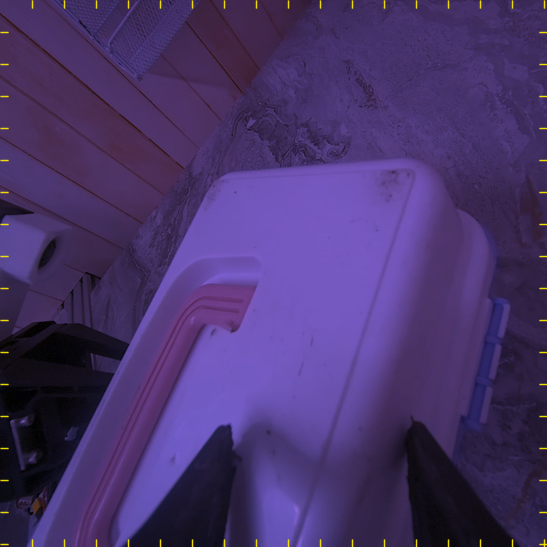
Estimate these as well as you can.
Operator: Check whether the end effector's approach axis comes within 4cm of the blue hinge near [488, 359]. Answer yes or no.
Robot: No.
